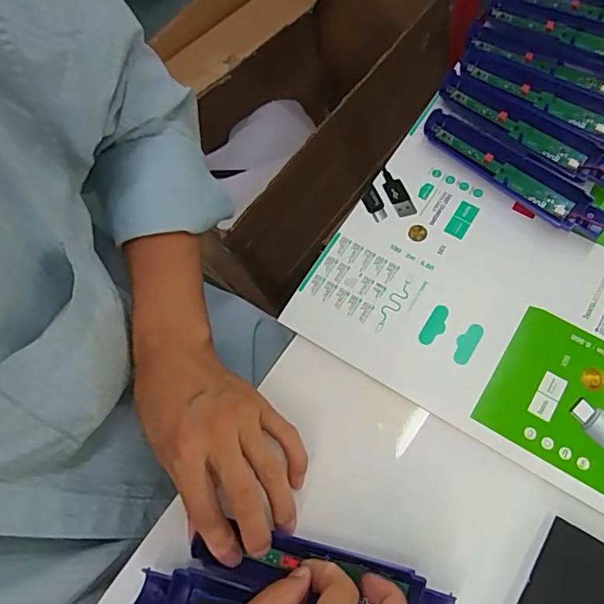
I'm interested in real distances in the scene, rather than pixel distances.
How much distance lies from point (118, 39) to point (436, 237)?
0.823 feet

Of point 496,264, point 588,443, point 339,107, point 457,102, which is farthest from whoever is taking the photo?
point 339,107

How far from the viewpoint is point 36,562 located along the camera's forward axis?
1.081ft

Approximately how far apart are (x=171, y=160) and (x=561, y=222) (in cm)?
31.2

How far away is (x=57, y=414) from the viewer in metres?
0.32

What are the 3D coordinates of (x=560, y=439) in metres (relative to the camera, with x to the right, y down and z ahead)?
(0.187, 0.099, 0.316)

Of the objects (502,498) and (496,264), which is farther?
(496,264)

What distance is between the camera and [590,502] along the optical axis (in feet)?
0.98

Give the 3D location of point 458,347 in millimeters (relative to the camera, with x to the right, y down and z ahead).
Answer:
(123, 35, 353)

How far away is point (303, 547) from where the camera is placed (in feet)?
1.06

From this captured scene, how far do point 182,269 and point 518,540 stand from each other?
31.5cm

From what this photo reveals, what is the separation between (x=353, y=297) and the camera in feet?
1.26

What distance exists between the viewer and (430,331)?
1.188ft

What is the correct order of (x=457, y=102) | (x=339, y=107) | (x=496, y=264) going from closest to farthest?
(x=496, y=264) < (x=457, y=102) < (x=339, y=107)

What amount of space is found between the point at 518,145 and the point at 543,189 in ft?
0.15

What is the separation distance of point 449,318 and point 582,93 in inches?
9.56

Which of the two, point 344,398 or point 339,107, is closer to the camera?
point 344,398

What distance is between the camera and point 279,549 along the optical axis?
330 millimetres

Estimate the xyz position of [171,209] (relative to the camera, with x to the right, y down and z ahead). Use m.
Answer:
(-0.095, -0.072, 0.402)

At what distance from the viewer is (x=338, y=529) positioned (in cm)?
33.6

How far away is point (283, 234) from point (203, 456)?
53.5 centimetres

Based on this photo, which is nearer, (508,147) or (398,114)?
(508,147)

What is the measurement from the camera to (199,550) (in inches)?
13.21
